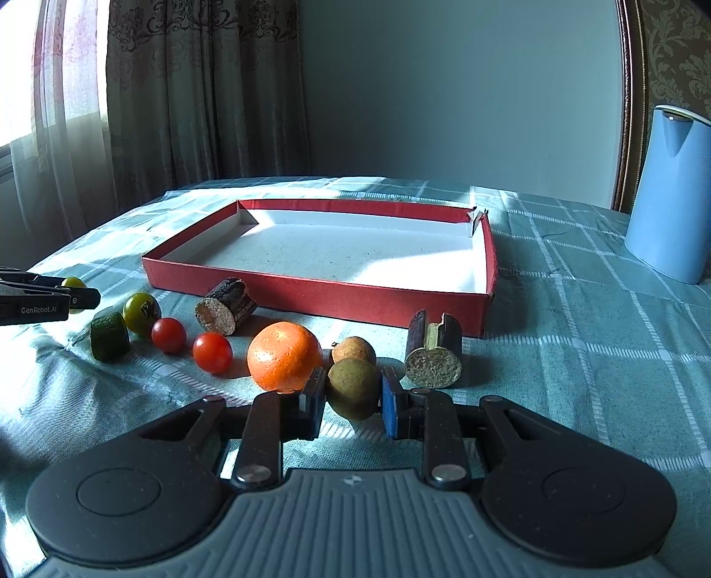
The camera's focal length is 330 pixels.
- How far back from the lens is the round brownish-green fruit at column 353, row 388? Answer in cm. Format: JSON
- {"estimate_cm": 12.6}
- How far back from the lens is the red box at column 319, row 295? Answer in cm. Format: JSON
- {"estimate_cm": 23.9}
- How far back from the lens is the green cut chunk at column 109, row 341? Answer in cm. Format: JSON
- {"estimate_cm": 19.7}
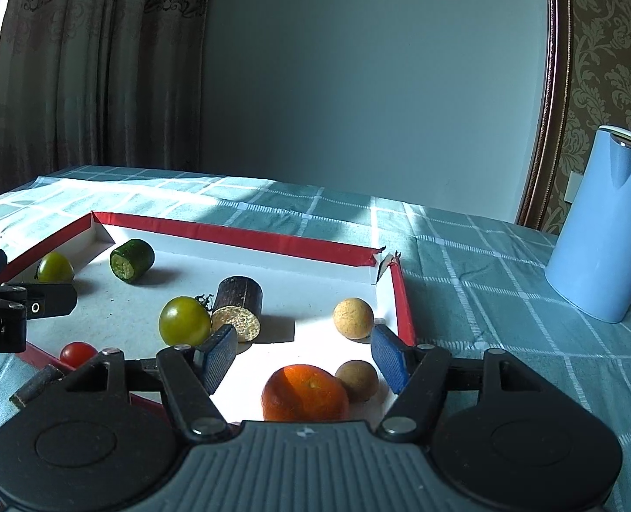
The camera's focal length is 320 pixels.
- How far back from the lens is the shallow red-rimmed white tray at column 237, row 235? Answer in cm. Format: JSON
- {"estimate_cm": 29.8}
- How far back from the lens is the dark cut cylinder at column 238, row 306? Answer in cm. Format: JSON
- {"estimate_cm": 20.2}
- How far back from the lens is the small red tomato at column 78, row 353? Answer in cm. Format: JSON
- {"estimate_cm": 14.7}
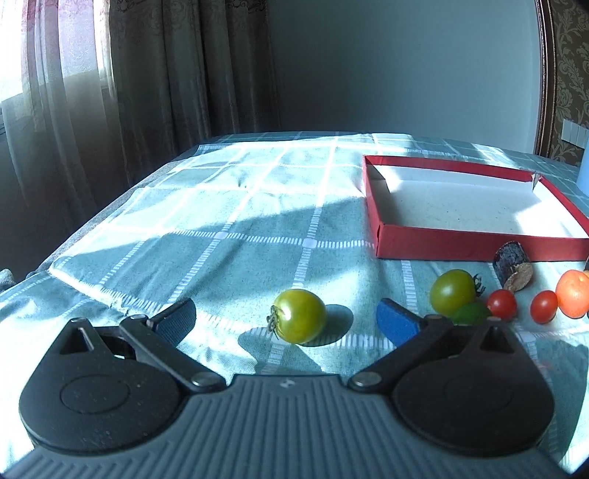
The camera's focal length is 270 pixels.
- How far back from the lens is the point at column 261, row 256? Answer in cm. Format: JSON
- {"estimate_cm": 24.6}
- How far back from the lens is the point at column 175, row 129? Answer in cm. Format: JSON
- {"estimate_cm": 81.6}
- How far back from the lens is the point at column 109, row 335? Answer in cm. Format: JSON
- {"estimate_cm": 8.0}
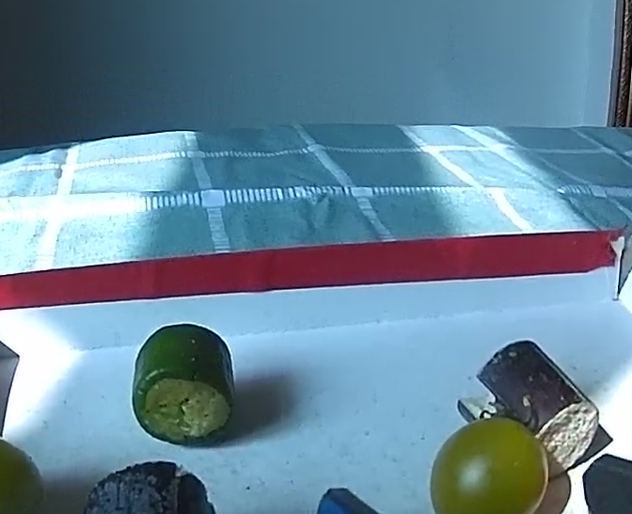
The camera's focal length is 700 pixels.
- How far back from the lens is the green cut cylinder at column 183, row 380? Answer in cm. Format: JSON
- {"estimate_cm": 20.7}
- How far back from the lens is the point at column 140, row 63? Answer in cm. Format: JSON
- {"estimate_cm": 106.3}
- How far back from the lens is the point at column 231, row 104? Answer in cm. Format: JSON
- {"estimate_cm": 109.6}
